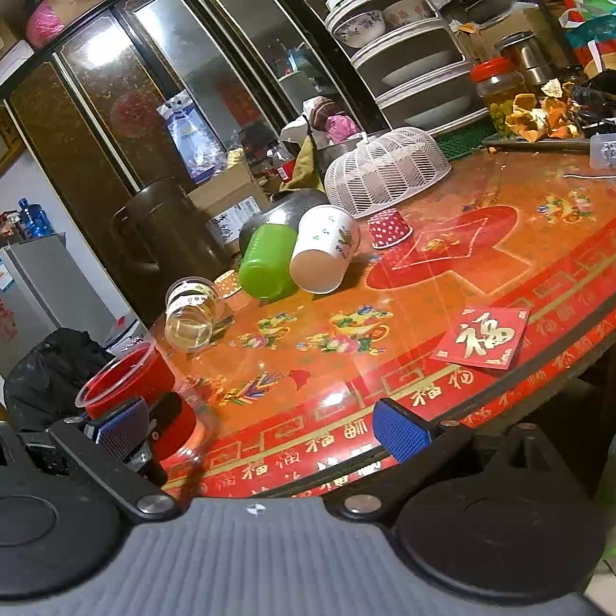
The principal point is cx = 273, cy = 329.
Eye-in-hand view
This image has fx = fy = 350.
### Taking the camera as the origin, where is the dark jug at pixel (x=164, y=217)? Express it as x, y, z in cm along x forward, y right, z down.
(72.2, -20.8, -21.5)

